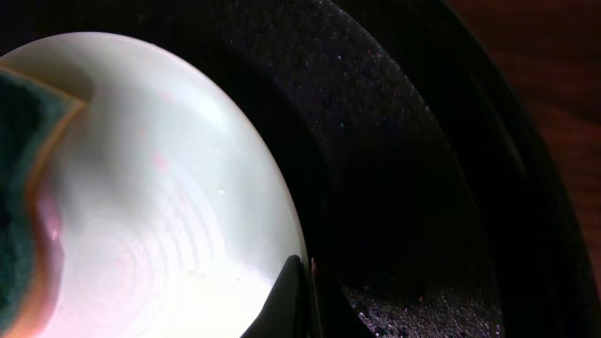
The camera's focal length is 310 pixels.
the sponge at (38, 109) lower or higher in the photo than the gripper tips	higher
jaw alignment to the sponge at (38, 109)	0.105 m to the left; 0.042 m up
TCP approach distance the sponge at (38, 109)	0.049 m
